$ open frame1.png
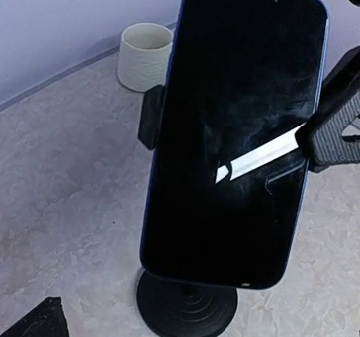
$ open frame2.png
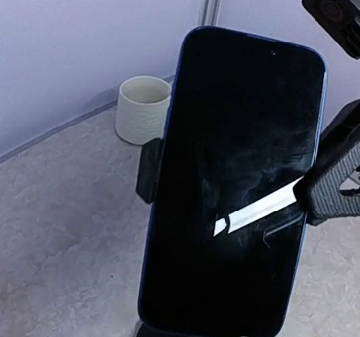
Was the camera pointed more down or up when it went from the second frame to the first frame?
down

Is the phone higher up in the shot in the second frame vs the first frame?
no

